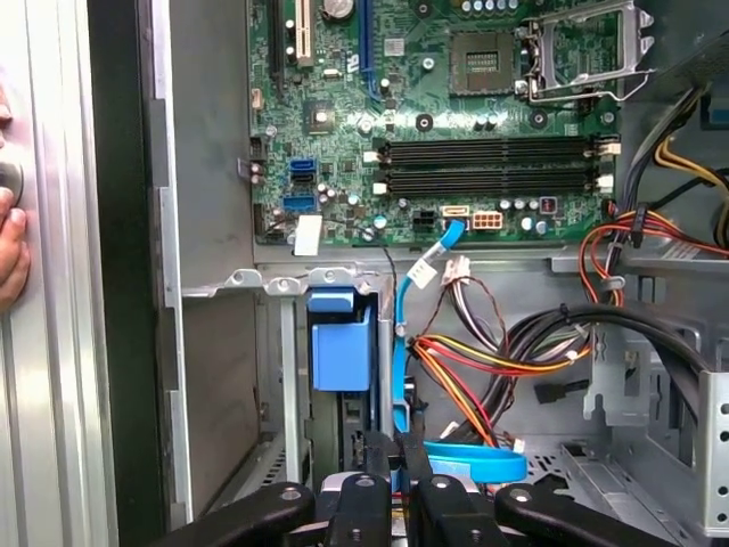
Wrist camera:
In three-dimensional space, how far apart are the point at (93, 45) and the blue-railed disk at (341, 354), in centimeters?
About 14.4 cm.

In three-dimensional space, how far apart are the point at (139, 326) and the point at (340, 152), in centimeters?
About 19.2 cm.

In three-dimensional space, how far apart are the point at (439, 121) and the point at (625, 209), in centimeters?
About 13.4 cm.

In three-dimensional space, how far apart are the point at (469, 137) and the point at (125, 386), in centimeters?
About 25.1 cm.

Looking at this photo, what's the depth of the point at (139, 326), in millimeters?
The depth is 166 mm.

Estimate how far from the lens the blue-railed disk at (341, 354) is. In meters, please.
0.177 m from the camera.

